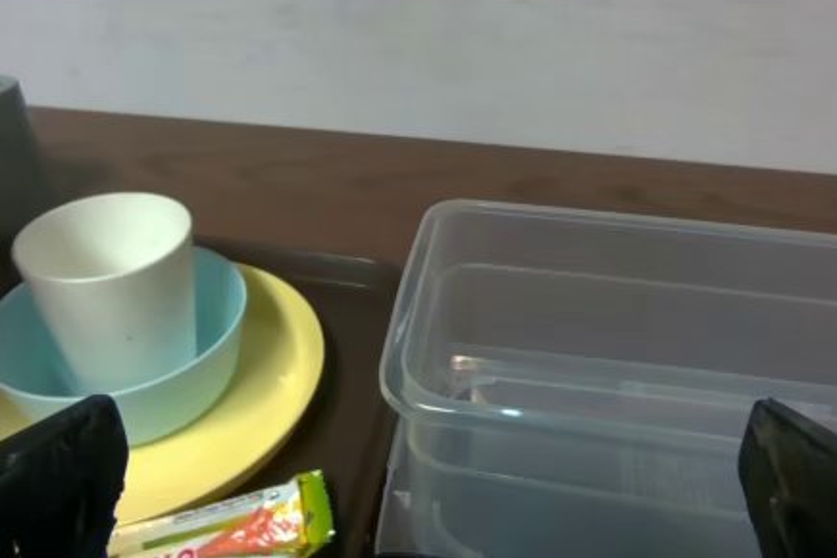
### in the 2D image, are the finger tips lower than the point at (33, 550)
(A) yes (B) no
(B) no

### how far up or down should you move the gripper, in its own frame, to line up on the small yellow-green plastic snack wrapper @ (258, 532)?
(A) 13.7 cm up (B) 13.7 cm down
(B) 13.7 cm down

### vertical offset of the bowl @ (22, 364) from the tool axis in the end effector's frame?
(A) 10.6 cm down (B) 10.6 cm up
(A) 10.6 cm down

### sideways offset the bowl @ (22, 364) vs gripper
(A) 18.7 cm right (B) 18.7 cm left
(B) 18.7 cm left

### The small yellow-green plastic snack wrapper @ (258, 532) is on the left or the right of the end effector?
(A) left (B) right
(A) left

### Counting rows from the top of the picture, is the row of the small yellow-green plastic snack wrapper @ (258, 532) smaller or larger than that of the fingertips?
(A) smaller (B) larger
(B) larger

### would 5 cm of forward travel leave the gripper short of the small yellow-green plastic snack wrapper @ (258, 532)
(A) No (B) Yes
(B) Yes

